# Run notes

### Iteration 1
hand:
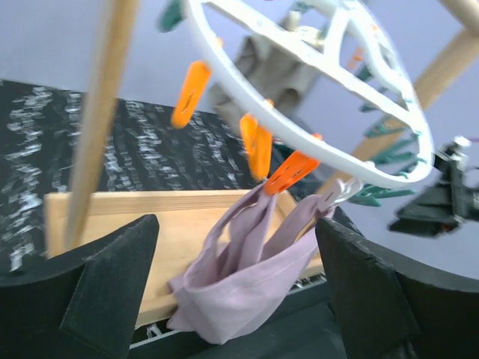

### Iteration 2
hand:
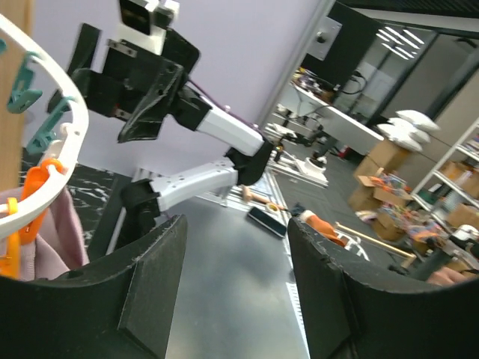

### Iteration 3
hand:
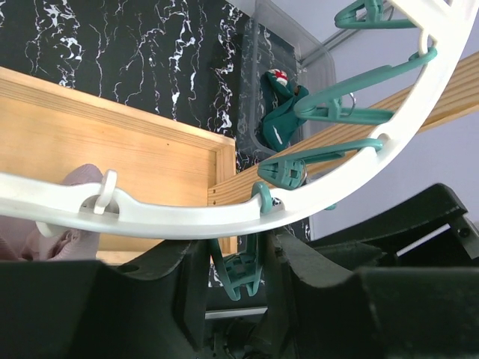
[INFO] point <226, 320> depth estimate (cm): 51.5
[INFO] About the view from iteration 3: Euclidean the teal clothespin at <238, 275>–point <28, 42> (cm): 50.0
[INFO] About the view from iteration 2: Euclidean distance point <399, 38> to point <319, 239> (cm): 619.3
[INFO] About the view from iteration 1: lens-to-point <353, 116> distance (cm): 102.8
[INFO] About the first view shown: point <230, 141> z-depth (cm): 97.5
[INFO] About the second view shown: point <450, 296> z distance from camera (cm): 4.1
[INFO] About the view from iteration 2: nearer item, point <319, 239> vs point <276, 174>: point <319, 239>
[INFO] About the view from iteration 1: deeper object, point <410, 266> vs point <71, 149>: point <71, 149>
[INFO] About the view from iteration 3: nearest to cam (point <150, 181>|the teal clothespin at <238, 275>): teal clothespin at <238, 275>
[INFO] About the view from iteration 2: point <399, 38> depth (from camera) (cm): 504.8
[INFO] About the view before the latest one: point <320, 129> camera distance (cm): 108.4
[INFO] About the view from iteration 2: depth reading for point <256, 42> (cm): 77.4
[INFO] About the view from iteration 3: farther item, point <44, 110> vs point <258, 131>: point <258, 131>
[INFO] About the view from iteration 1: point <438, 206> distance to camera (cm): 48.5
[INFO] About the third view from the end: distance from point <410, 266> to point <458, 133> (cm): 88.8
